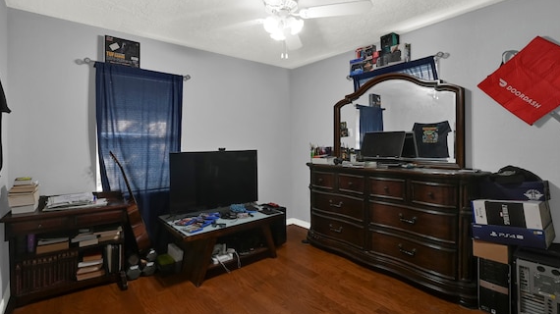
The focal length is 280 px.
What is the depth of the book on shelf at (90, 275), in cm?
242.1
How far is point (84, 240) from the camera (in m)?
2.414
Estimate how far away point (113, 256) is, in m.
2.520
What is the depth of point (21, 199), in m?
2.168
